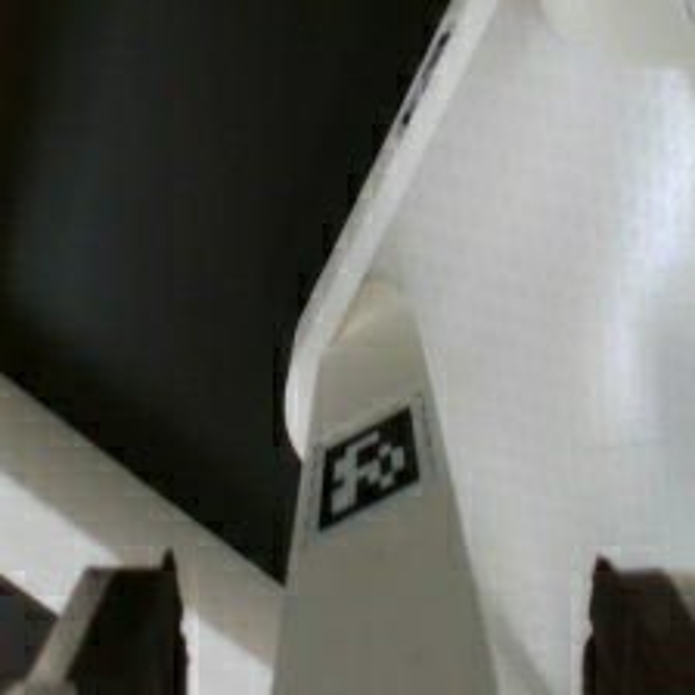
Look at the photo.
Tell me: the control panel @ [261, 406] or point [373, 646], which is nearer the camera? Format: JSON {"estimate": null}
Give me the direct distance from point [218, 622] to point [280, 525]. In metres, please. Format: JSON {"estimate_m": 0.033}
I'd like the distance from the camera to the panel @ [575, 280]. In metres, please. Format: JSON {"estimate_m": 0.181}
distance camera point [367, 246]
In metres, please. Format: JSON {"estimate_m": 0.157}
